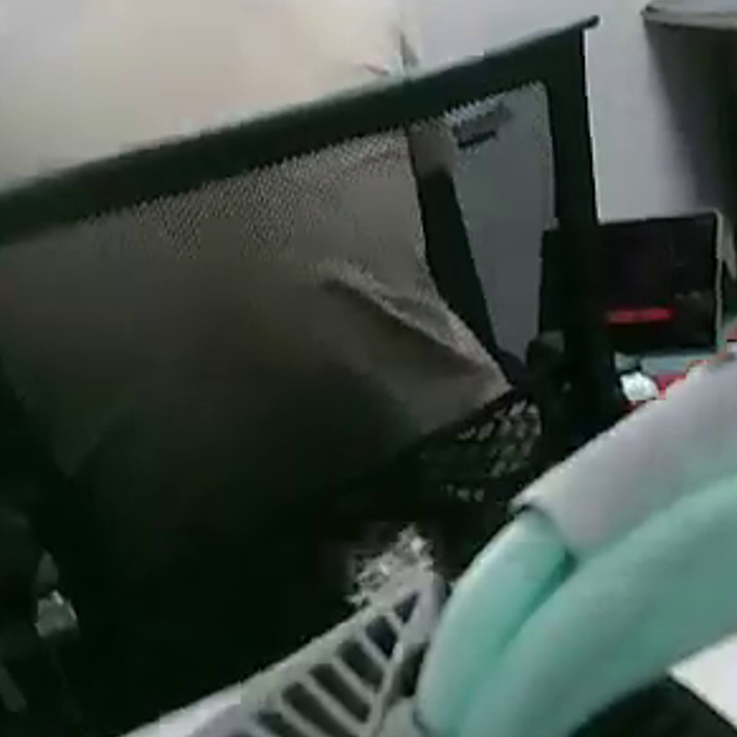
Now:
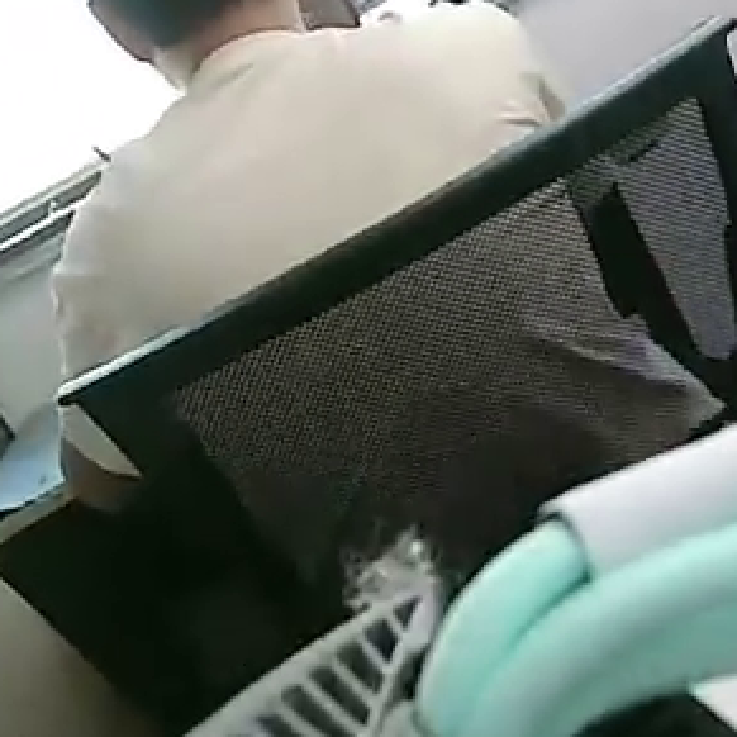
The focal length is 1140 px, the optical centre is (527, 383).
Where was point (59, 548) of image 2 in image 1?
out of view
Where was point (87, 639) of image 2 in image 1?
out of view
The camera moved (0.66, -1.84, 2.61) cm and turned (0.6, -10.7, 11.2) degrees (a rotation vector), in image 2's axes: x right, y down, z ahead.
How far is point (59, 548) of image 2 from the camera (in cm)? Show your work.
In image 1: out of view, so can't triangulate
Estimated depth ≈ 144.9 cm
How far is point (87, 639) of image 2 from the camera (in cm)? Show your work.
In image 1: out of view, so can't triangulate
Estimated depth ≈ 147.2 cm
